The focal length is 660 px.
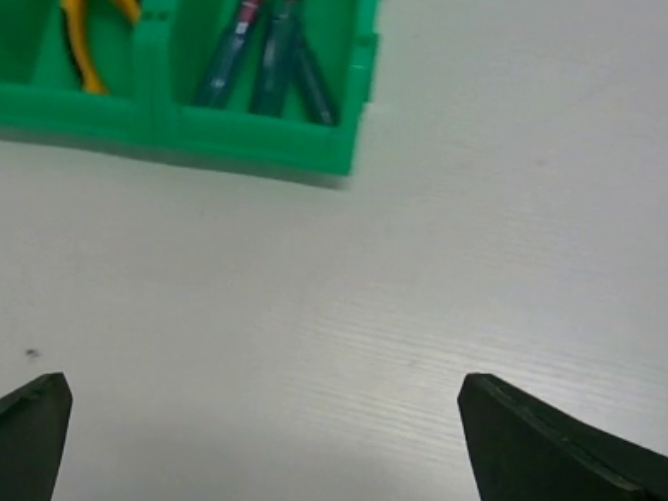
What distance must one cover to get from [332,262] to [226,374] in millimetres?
93

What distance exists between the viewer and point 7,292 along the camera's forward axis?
15.78 inches

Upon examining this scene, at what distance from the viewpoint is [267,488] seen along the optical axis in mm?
370

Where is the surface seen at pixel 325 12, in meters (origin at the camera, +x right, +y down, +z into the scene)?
(-0.006, -0.152, 0.432)

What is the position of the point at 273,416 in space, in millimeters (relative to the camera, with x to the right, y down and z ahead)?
(-36, 97, 381)

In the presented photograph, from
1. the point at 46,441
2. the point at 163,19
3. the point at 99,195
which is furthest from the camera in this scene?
the point at 99,195

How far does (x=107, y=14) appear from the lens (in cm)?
44.8

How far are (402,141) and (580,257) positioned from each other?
12.7 centimetres

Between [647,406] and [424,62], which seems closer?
[647,406]

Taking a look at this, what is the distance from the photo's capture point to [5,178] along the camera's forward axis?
42.1 centimetres

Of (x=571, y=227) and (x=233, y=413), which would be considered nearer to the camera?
(x=233, y=413)

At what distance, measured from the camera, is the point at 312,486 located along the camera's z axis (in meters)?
0.370

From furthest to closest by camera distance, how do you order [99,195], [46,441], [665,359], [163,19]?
[99,195], [665,359], [163,19], [46,441]

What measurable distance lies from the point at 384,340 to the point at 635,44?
250 mm

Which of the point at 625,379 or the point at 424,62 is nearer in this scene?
the point at 625,379

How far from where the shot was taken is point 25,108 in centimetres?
39.3

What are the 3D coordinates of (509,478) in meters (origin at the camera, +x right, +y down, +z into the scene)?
(0.032, 0.041, 0.120)

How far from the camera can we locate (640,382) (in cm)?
38.6

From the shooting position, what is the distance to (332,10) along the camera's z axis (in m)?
0.432

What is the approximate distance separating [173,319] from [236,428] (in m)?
0.077

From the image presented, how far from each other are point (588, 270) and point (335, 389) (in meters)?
0.165

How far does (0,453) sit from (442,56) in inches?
15.47

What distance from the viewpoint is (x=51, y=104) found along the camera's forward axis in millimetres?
389
